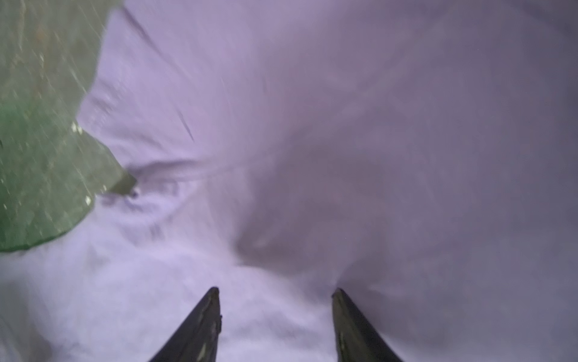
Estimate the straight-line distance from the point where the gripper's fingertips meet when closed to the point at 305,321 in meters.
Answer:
0.027

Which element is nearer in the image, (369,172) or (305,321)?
(369,172)

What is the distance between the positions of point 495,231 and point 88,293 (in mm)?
273

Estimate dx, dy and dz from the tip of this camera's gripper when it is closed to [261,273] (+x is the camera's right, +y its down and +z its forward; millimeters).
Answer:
(-7, -3, 17)

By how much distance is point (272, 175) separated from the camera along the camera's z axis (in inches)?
3.98

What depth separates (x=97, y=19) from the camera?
0.433 feet

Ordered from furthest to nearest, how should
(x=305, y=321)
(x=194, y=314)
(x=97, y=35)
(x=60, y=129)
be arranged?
(x=60, y=129) > (x=97, y=35) > (x=305, y=321) > (x=194, y=314)

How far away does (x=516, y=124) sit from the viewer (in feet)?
0.221

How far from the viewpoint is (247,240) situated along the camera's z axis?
0.367ft

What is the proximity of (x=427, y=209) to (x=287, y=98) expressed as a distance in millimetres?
73

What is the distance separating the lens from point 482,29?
68 millimetres

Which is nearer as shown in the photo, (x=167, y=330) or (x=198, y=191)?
(x=198, y=191)

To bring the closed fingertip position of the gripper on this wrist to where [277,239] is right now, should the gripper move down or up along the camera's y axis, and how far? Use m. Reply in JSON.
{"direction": "up", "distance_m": 0.022}

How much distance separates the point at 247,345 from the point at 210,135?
0.384 ft

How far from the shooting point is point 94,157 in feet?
0.496

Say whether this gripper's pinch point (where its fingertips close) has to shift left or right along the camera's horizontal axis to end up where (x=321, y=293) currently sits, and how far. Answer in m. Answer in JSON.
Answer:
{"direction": "right", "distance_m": 0.024}

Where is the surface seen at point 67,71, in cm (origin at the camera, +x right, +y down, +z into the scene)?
(-15.4, -7.6, 15.0)

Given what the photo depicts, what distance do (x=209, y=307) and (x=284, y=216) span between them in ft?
0.157

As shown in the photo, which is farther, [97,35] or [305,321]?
[97,35]

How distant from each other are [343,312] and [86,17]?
0.223m

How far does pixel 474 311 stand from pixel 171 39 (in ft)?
0.599

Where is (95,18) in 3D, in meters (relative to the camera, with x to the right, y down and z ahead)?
(-0.117, -0.099, 0.132)

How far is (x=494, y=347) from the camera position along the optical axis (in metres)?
0.078

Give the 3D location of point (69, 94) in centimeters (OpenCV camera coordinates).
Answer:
(-15.6, -6.2, 15.3)

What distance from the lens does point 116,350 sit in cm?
16.9

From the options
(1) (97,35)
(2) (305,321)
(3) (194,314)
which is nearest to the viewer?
(3) (194,314)

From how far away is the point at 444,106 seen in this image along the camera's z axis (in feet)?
0.241
